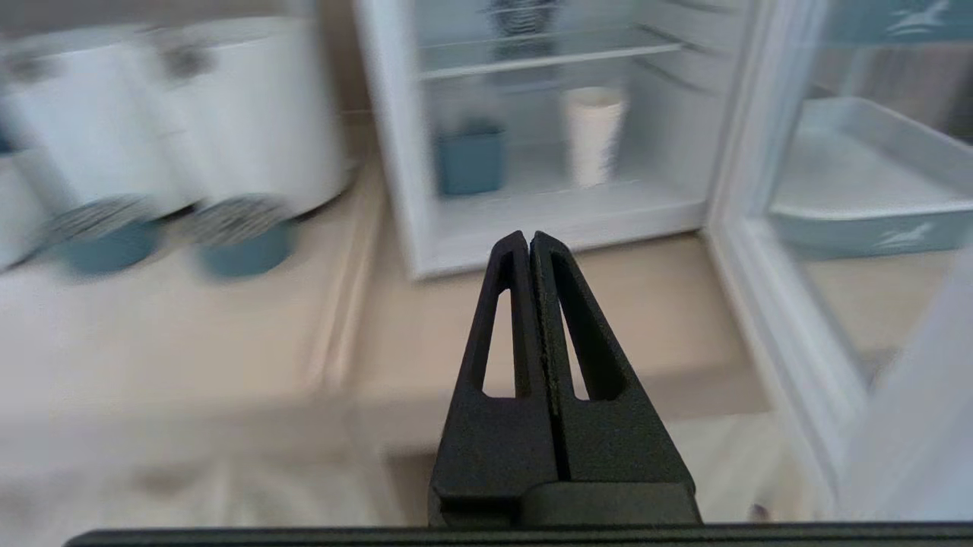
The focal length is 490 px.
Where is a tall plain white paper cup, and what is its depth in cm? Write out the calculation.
Position in the image: (596, 105)
Edge pixels: (593, 87), (604, 181)
Size in the image = √((604 - 593)² + (181 - 87)²) = 95 px
Physical size ≈ 11.1 cm
Depth = focal length · physical size / size in the image = 490 · 11.1 / 95 = 57.3 cm
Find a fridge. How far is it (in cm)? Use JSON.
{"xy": [836, 222], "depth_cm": 51.6}
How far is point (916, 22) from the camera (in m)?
0.490
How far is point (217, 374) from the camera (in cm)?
46.5
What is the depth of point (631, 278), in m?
0.539
